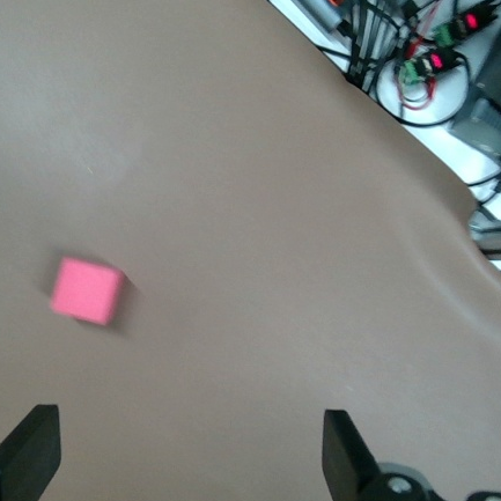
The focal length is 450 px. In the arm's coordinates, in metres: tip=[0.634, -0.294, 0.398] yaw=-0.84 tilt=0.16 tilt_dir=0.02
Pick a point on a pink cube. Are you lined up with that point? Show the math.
Pink cube: pixel (86, 290)
Where the gripper would land: (179, 324)
Offset right in the image: about -0.103 m
Offset up in the image: about 0.045 m
Image right, in the arm's axes = (cos(yaw), sin(yaw)) = (cos(-0.84), sin(-0.84)) = (0.667, -0.745)
Image up, in the arm's axes = (-sin(yaw), cos(yaw)) = (0.745, 0.667)
Move = offset right * image right + offset up * image up = -0.103 * (0.667, -0.745) + 0.045 * (0.745, 0.667) = (-0.035, 0.107) m
New position = tip + move = (0.634, -0.294) + (-0.035, 0.107) = (0.599, -0.187) m
Distance to move = sqrt((-0.035)^2 + 0.107^2) = 0.113 m
Lined up (within 0.02 m)? 0.113 >= 0.02, so no
